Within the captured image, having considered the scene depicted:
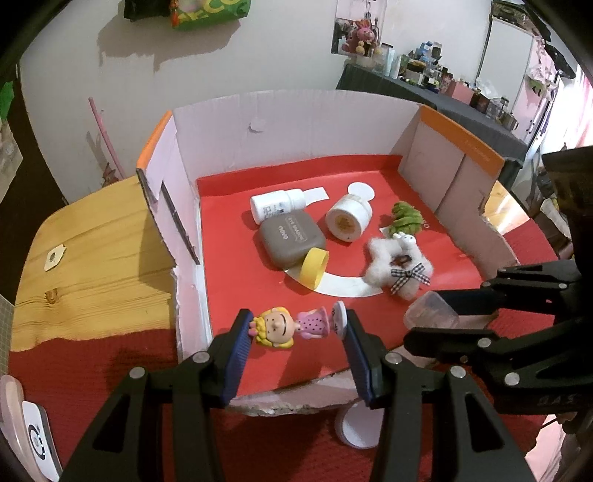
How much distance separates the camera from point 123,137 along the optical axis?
818 mm

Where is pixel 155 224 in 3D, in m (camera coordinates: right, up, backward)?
(-0.078, 0.018, -0.107)

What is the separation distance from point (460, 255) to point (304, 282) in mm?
171

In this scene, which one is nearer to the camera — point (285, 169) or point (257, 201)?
point (257, 201)

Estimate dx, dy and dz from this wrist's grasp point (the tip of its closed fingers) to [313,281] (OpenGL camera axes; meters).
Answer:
(0.012, 0.017, -0.032)

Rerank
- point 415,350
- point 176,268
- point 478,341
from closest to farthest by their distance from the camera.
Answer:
point 478,341
point 415,350
point 176,268

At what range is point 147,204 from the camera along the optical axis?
0.10 meters

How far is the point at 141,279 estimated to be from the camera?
0.18 m

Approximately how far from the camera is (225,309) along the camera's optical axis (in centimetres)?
16.2

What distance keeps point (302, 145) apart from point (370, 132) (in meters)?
0.08

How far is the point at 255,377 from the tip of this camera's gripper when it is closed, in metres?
0.05

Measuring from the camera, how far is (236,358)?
8.4cm

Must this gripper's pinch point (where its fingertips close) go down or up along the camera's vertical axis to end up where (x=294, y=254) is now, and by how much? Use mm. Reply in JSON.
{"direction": "up", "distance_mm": 37}

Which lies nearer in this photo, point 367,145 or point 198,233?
point 198,233

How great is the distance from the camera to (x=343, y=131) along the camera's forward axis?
22.0 cm

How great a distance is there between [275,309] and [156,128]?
0.14 metres

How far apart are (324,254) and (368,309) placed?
55 mm

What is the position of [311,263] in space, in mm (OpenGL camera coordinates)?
(10, -4, -157)

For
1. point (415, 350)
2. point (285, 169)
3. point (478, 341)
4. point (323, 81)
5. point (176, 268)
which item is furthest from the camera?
point (323, 81)

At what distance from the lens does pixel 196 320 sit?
0.14 metres

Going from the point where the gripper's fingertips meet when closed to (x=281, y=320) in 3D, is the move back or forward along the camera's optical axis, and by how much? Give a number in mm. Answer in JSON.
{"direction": "back", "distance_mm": 23}

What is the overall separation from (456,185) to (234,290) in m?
0.25

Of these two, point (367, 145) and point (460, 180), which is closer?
point (460, 180)

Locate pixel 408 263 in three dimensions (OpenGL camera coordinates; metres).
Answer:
(0.095, -0.006, -0.177)

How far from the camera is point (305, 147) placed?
0.23 meters

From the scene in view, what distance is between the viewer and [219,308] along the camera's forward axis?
16.3cm

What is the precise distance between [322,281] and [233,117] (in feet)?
0.55
